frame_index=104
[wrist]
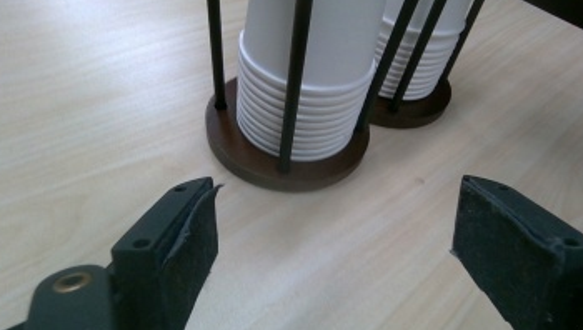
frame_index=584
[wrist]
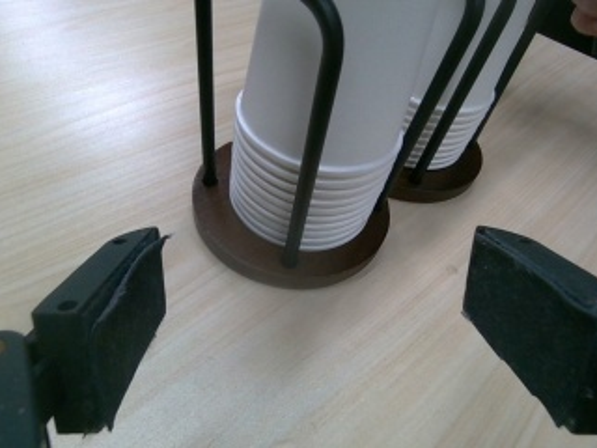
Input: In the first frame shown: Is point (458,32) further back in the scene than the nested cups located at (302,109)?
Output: yes
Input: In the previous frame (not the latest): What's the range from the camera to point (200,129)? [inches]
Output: approximately 9.3 in
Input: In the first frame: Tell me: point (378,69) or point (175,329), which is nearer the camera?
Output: point (175,329)
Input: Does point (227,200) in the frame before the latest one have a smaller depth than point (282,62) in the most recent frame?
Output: no
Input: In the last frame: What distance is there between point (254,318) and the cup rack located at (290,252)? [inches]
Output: approximately 1.3 in
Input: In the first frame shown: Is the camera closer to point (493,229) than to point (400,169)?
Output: yes
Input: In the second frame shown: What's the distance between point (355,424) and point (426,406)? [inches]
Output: approximately 1.3 in
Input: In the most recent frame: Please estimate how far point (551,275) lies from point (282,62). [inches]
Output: approximately 4.1 in
